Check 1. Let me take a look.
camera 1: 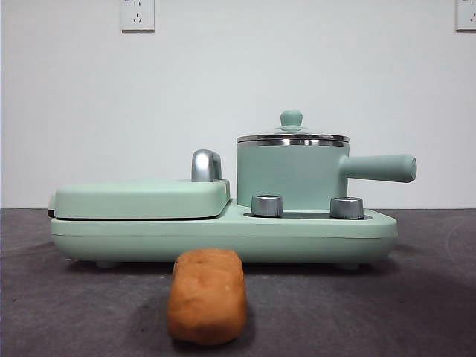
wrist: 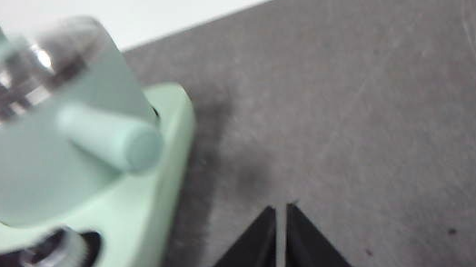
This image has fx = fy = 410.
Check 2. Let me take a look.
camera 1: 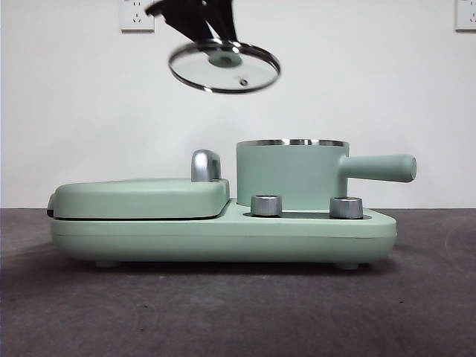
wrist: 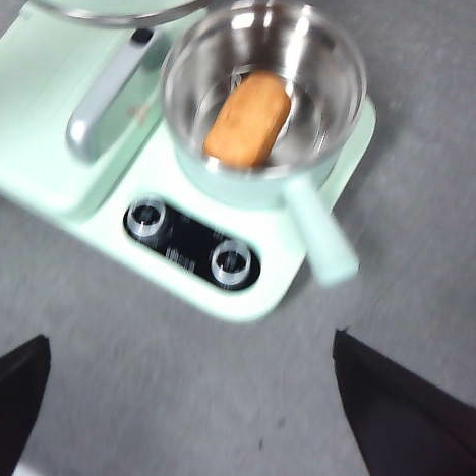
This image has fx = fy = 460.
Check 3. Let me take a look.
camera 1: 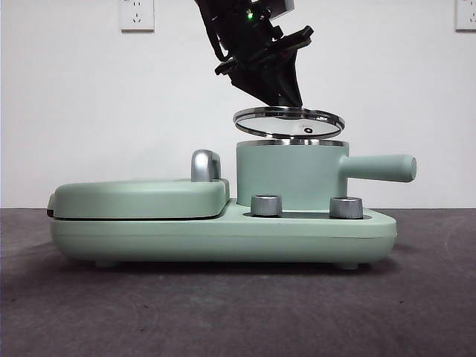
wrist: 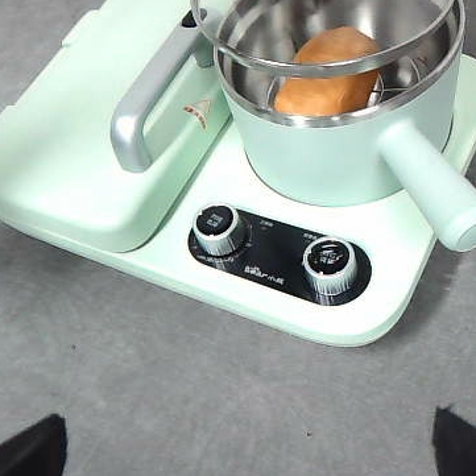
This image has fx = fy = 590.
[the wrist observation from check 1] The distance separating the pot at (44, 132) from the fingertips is 217 millimeters.
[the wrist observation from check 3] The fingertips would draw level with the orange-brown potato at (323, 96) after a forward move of 271 millimeters.
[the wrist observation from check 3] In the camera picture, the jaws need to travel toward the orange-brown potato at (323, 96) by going up.
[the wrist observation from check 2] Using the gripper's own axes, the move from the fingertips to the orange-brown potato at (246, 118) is 41 millimeters right, 32 millimeters up and 250 millimeters forward.
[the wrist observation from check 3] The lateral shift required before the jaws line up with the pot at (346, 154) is 59 millimeters right.
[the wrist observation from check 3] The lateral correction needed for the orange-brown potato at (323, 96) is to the right.
